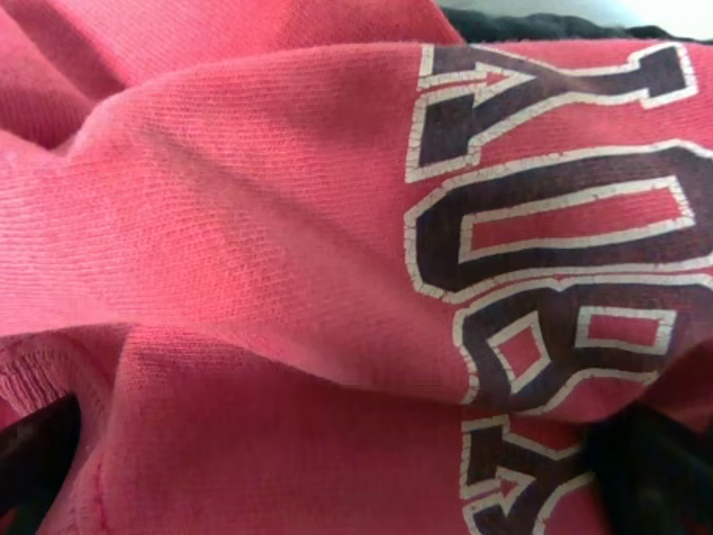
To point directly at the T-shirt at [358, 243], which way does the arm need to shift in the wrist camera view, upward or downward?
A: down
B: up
B
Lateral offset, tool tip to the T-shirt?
right by 0.3 centimeters
